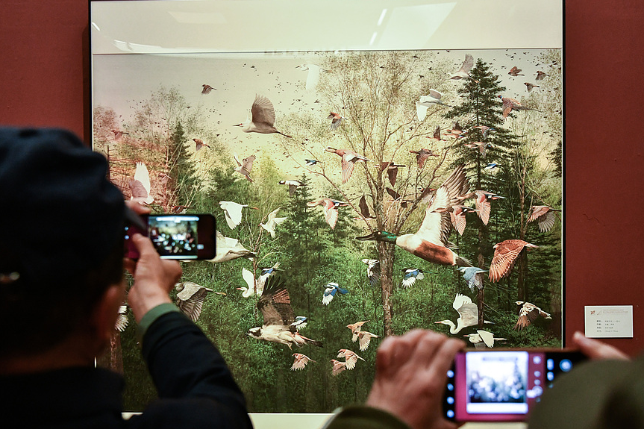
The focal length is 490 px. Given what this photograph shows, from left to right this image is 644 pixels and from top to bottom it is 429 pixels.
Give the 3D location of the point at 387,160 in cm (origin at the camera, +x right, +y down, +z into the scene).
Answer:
(19, -16, 144)

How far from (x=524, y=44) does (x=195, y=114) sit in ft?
3.22

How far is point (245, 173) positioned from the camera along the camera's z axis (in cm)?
144

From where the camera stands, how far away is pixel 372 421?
43cm

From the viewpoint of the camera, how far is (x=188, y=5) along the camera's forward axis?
1436 millimetres

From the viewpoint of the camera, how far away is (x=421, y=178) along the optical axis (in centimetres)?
144

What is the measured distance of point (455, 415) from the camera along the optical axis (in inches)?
24.1

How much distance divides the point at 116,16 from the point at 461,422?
142 centimetres

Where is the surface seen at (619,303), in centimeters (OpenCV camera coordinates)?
(89, 27, 150)

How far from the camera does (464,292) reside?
143 centimetres

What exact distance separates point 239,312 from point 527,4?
4.04ft

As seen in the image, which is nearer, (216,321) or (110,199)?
(110,199)

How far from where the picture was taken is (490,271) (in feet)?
4.70

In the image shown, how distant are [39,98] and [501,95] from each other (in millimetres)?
1397

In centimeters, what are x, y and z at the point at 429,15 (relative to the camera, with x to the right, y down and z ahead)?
(31, -58, 146)

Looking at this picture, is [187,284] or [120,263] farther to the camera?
[187,284]

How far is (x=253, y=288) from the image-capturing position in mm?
1422

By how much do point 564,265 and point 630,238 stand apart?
0.82 feet

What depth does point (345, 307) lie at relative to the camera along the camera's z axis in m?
1.43

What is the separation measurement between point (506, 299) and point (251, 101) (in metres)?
0.94
